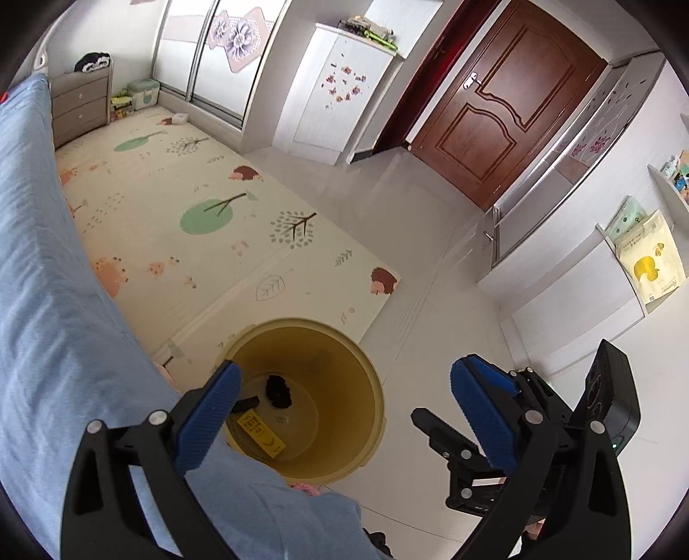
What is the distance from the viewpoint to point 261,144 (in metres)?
1.200

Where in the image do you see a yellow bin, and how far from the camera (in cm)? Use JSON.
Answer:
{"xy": [340, 379], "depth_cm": 53.4}

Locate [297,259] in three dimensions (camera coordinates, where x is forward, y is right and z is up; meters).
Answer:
(0.880, -0.165, 0.097)

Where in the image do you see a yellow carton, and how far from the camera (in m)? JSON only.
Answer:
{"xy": [261, 433], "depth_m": 0.507}

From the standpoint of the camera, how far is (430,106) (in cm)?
177.6

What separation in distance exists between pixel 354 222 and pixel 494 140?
161.4cm

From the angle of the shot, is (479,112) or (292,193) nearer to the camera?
(292,193)

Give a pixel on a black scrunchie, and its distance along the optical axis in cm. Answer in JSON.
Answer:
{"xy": [278, 392], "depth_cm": 59.4}

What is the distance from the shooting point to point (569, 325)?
0.885 metres

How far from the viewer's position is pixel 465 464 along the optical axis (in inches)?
4.95

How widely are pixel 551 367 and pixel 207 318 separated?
146.9 centimetres

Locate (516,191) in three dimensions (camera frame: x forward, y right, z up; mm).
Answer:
(1775, 1421, 814)

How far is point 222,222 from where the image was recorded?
83.3 centimetres

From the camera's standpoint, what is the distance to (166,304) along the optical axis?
59.7cm

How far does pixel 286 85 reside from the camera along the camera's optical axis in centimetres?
97.8

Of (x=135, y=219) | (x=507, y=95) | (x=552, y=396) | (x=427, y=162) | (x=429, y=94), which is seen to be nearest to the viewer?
(x=552, y=396)

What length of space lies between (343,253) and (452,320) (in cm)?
53.8

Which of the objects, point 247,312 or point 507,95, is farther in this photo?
point 507,95

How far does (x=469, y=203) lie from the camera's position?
202.4 centimetres

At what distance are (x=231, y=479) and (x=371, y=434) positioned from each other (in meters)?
0.322
